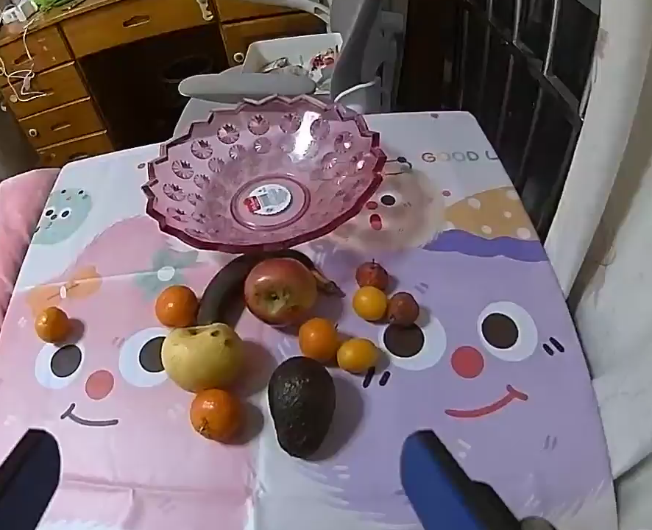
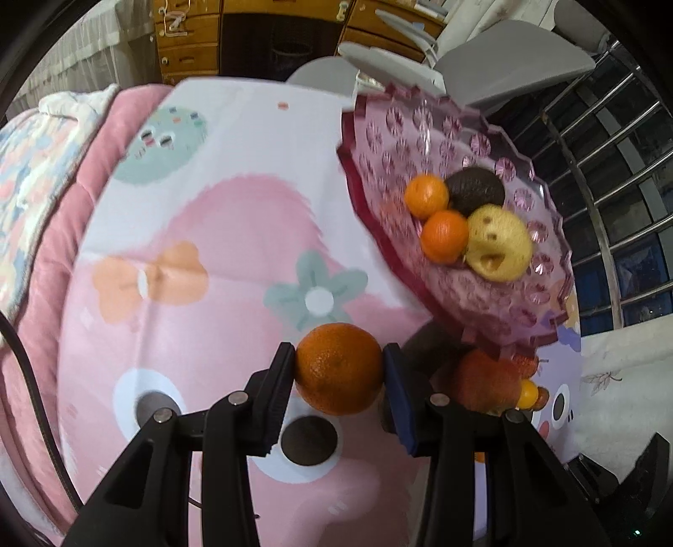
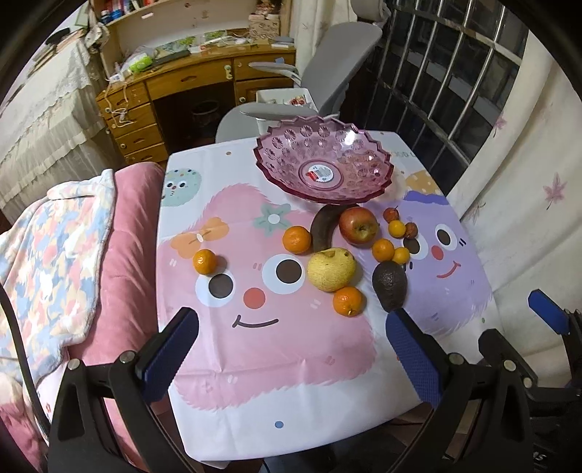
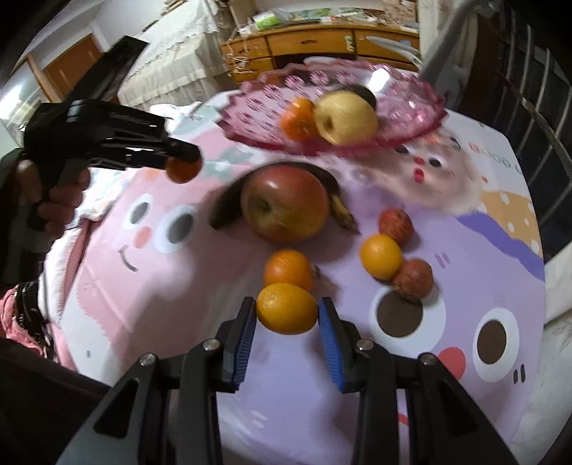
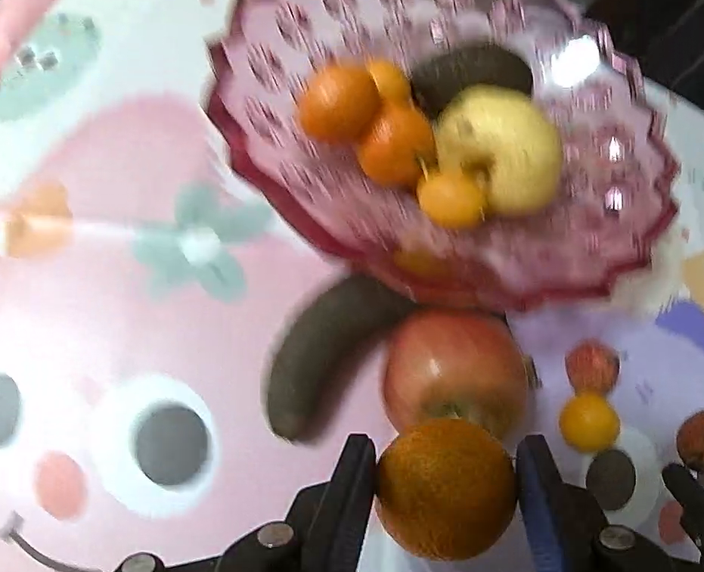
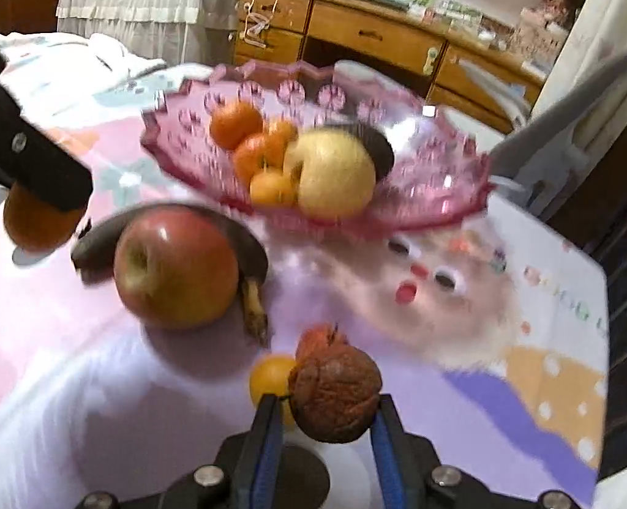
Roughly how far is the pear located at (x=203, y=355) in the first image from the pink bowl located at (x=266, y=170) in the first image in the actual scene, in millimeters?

301 millimetres.

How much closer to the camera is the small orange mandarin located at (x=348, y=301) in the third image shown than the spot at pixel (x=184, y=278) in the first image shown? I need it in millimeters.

180 millimetres.

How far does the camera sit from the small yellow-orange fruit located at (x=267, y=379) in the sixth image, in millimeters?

168 millimetres.

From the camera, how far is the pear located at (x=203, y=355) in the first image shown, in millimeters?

363 millimetres.

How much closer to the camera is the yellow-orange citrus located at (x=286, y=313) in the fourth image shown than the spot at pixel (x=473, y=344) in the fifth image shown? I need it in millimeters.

76 millimetres.

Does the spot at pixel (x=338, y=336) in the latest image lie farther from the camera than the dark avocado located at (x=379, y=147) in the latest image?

No.

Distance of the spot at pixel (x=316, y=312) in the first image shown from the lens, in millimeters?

451 millimetres.

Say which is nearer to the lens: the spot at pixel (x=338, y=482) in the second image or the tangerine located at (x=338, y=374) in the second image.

The tangerine located at (x=338, y=374) in the second image.

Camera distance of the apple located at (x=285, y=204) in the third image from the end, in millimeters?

153 millimetres.

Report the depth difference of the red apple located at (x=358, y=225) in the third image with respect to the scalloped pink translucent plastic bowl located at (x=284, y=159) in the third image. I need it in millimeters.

-108 millimetres.

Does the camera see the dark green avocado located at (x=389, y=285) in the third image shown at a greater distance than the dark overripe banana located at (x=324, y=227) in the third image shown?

No.

